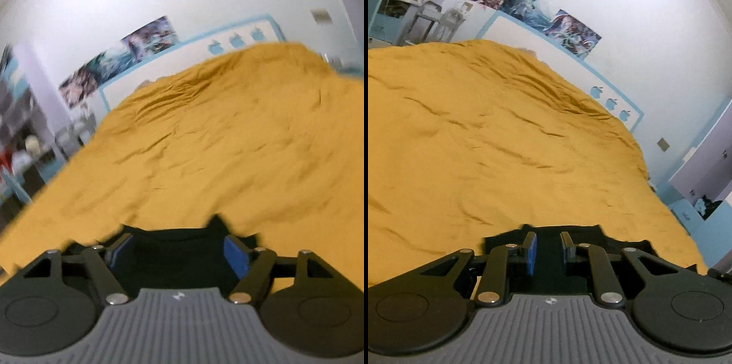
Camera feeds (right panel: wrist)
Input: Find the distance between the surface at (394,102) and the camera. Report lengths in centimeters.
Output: 26.7
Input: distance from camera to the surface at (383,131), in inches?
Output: 8.3
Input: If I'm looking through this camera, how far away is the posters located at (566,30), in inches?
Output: 56.0
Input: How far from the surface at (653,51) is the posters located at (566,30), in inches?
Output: 33.2
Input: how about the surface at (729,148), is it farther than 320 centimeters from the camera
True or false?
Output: false
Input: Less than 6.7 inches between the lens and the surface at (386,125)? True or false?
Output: false
